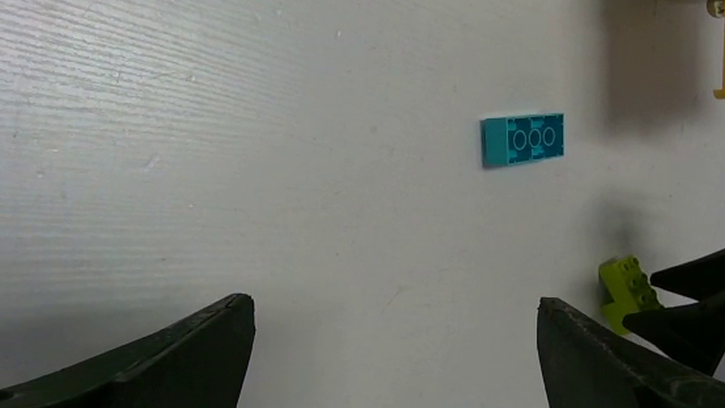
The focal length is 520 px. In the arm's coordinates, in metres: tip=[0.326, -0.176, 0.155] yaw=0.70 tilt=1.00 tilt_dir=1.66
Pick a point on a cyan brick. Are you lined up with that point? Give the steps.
Cyan brick: at (523, 140)
Going straight down, the gripper lands at: (214, 257)
Error right in the picture: about 0.202 m
Error up in the picture: about 0.066 m
Picture right, in the arm's axes = (cos(yaw), sin(yaw)) = (cos(0.70), sin(0.70)) = (0.765, 0.644)
Picture up, in the arm's axes = (-sin(yaw), cos(yaw)) = (-0.644, 0.765)
Move = error right * picture right + error up * picture up = 0.202 * (0.765, 0.644) + 0.066 * (-0.644, 0.765) = (0.112, 0.181) m
New position = tip + move = (0.326, -0.176) + (0.112, 0.181) = (0.438, 0.005) m
Length of the move = sqrt(0.112^2 + 0.181^2) = 0.213 m
Lined up (within 0.02 m)? 0.213 >= 0.02, so no
